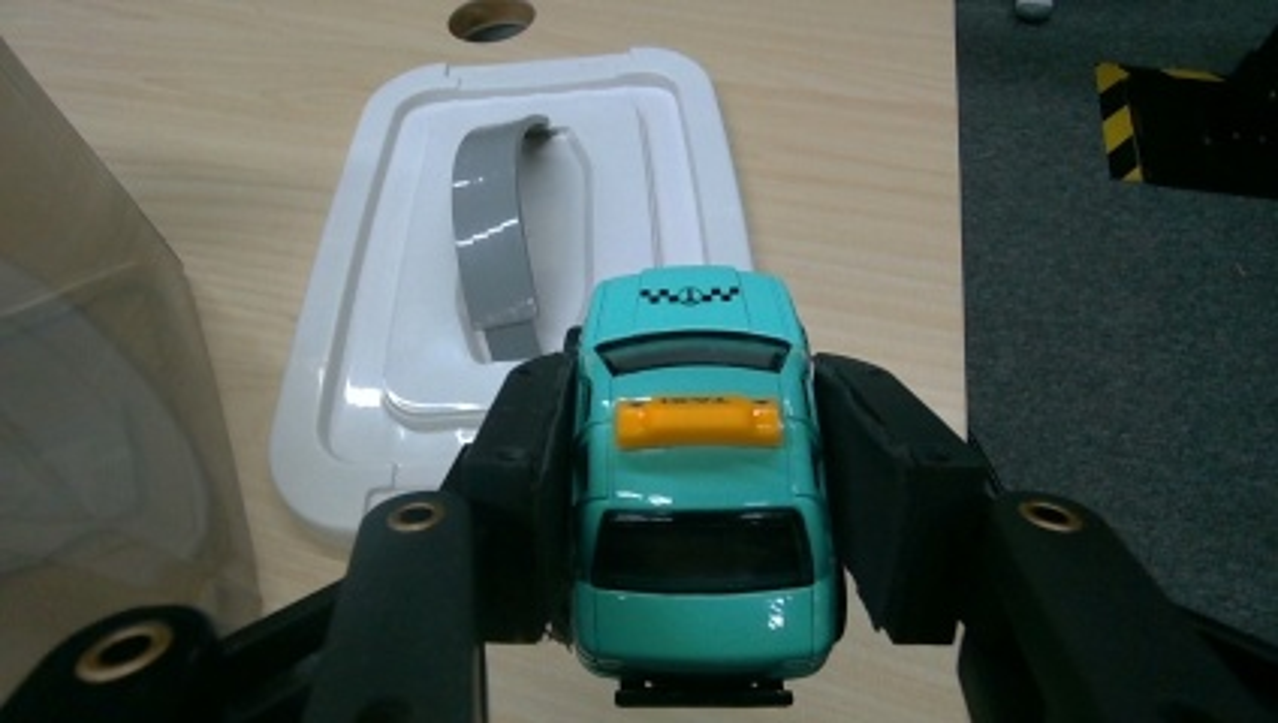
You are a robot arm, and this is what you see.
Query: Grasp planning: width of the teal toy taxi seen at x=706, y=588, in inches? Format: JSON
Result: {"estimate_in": 1.2}
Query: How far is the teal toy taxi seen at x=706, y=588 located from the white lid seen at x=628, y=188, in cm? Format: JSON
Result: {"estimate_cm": 22.2}
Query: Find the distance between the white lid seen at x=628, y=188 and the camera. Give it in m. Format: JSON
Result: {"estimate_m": 0.276}
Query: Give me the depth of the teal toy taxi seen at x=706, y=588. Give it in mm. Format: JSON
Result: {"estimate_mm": 78}
